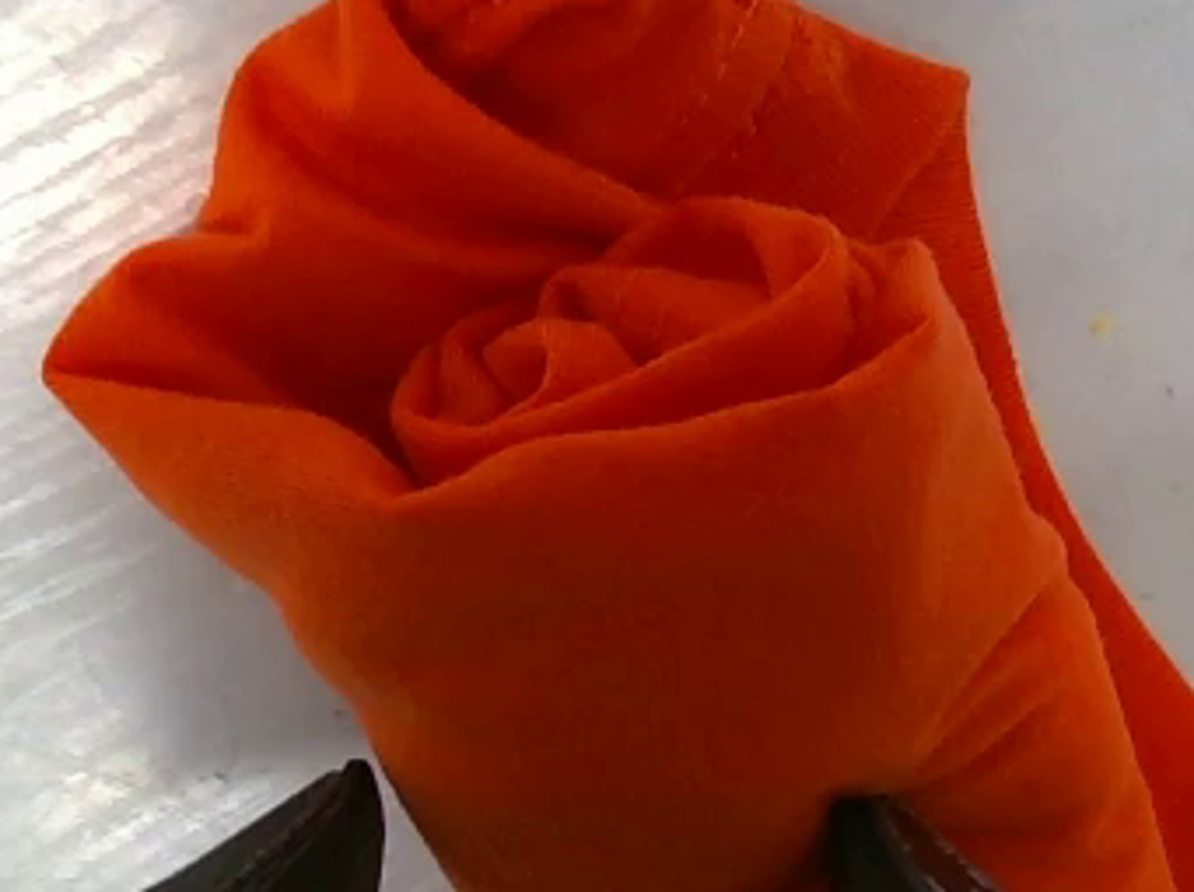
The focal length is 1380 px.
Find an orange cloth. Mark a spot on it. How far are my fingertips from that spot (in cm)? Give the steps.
Where the fingertips would meet: at (602, 812), depth ≈ 14.9 cm
Orange cloth: at (572, 351), depth ≈ 13.1 cm
Forward = object depth - fingertip depth = 13.1 - 14.9 = -1.8 cm
Right of the fingertips ≈ -0.2 cm
Down from the fingertips ≈ -4.6 cm
Total distance = √(forward² + right² + down²) = √((-1.8)² + (-0.2)² + (-4.6)²) = 4.9 cm
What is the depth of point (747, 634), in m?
0.13
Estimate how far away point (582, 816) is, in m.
0.13
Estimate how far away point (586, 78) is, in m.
0.13
